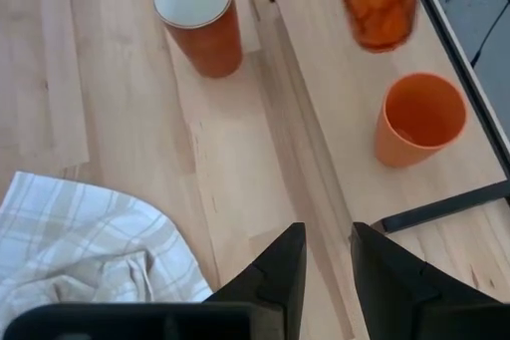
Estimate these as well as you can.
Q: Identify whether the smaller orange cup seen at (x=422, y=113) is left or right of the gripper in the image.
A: In this image, the smaller orange cup seen at (x=422, y=113) sits on the gripper's right.
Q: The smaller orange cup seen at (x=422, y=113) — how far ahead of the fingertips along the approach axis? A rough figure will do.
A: In the pointing direction, the distance still to close between the jaws and the smaller orange cup seen at (x=422, y=113) is 26 centimeters.
